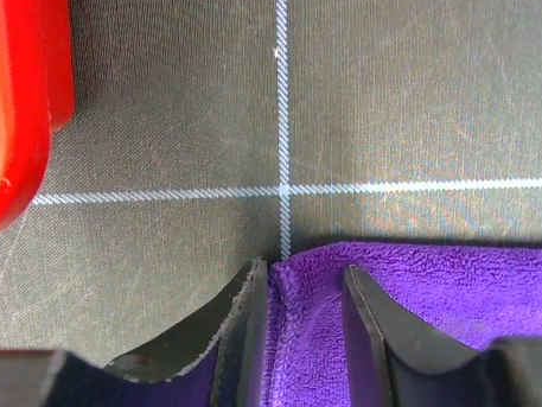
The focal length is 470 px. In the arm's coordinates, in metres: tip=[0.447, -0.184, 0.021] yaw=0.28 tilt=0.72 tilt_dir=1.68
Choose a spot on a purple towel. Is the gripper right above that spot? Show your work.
Purple towel: at (480, 294)
Spot straight below the gripper: (302, 275)
Error right in the picture: about 0.063 m
Error up in the picture: about -0.010 m
Picture right, in the arm's axes = (cos(yaw), sin(yaw)) = (cos(0.28), sin(0.28)) = (0.961, 0.276)
Picture up, in the arm's axes = (-sin(yaw), cos(yaw)) = (-0.276, 0.961)
Move = error right * picture right + error up * picture up = 0.063 * (0.961, 0.276) + (-0.010) * (-0.276, 0.961) = (0.063, 0.008) m
Goal = tip + move = (0.447, -0.184) + (0.063, 0.008) = (0.510, -0.176) m
Distance to move = sqrt(0.063^2 + 0.008^2) = 0.064 m
Lined up (within 0.02 m)? 0.064 >= 0.02, so no
